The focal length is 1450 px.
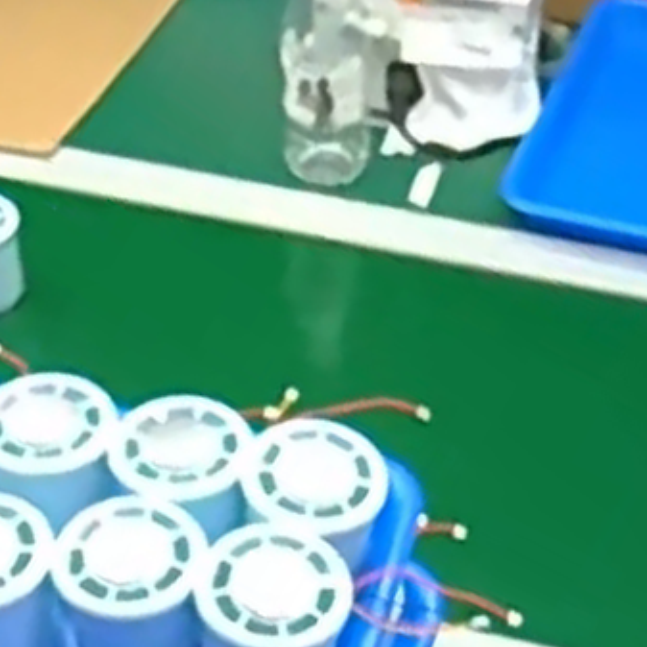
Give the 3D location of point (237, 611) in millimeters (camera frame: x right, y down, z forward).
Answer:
(-32, 106, 527)

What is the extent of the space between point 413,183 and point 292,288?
138 millimetres

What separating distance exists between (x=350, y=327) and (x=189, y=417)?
554 millimetres

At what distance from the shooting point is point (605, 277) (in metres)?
1.008

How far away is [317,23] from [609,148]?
0.232 meters

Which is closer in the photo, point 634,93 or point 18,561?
point 18,561

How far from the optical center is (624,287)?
1001 mm

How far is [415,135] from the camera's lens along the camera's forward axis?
1.096 meters

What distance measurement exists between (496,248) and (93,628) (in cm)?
53.3

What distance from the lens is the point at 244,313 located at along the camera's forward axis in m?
1.149

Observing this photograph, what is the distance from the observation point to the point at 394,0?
1.081 metres

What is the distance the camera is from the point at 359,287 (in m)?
1.143

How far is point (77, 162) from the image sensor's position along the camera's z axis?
1.093m

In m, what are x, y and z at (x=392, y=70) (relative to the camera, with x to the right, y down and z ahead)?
(0.052, -0.187, 1.100)

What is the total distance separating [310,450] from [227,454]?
34 millimetres

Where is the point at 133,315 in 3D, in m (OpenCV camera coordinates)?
(-0.147, -0.005, 1.137)

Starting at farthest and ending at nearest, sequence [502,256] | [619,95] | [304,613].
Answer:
[619,95], [502,256], [304,613]

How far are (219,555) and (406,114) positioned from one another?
61.0 centimetres

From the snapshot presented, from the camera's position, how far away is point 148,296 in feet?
3.721

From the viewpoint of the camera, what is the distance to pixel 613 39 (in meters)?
1.192

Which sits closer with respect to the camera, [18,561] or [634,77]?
[18,561]

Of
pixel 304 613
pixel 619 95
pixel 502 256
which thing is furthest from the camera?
pixel 619 95
